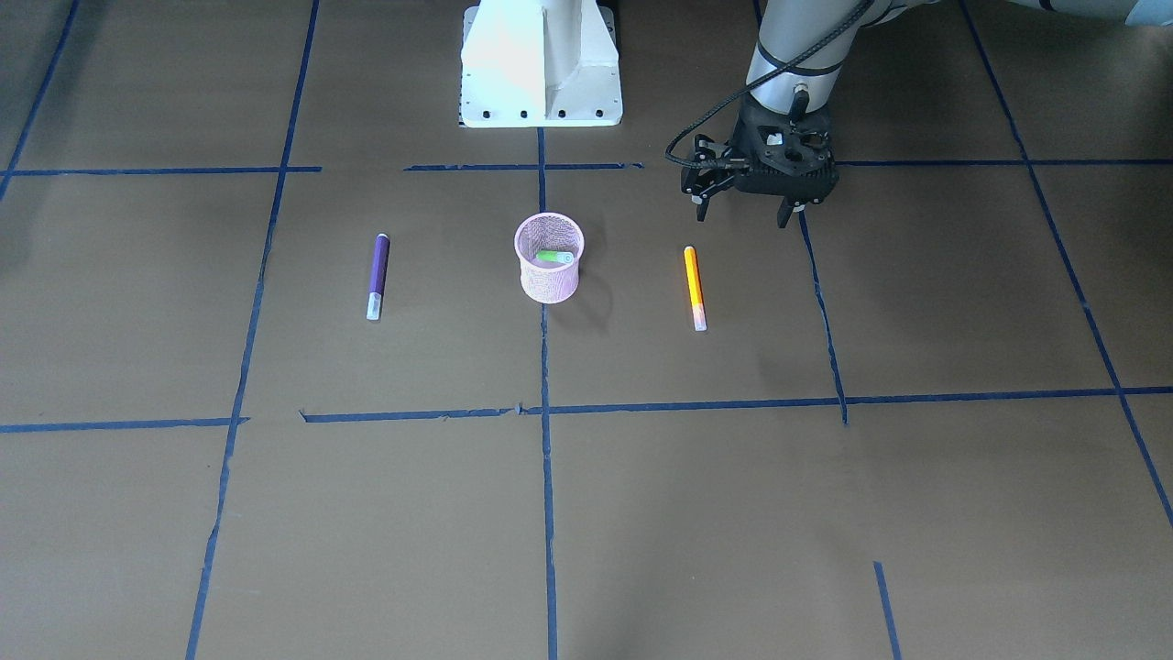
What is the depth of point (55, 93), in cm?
101.0
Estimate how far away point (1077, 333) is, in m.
0.922
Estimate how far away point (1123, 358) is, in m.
0.905
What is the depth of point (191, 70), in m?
1.049
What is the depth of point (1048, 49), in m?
1.166
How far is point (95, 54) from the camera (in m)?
1.052
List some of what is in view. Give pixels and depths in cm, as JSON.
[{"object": "orange highlighter pen", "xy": [695, 282], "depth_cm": 91.4}, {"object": "purple highlighter pen", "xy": [381, 247], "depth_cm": 91.7}]
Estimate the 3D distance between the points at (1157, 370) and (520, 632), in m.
0.946
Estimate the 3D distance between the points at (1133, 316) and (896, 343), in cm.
37.3
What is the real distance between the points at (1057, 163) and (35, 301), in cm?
156.2
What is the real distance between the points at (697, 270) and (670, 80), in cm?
37.9
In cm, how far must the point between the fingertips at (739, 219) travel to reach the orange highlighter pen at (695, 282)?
20.1
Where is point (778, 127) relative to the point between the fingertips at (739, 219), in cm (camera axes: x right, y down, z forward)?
-0.6, -5.0, -16.5
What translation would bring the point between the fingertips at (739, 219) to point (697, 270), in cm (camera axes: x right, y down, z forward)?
-1.4, 3.8, 20.0
